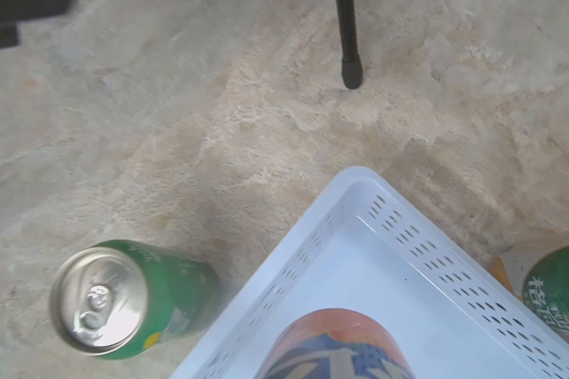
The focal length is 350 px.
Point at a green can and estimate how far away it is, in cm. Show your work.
Location: (132, 295)
Endpoints: (112, 240), (153, 345)
Apparent size = √((153 − 112)² + (345 − 240)²) = 113 px
Actual size ≈ 6.1 cm
Depth = focal length × actual size / apparent size = 350 × 6.1 / 113 = 18.9 cm
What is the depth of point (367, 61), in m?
0.326
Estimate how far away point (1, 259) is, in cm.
31.4
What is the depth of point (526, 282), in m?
0.237
